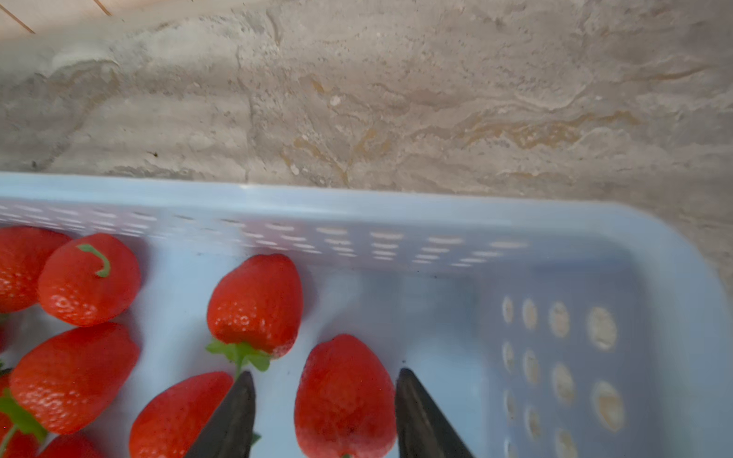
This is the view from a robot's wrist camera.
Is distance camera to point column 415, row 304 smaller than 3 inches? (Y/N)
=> N
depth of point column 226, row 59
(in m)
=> around 0.177 metres
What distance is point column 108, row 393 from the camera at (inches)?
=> around 5.1 inches
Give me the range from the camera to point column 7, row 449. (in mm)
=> around 118 millimetres
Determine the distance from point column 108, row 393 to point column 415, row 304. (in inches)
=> around 5.6 inches
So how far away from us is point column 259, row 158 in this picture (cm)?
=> around 16.4 centimetres
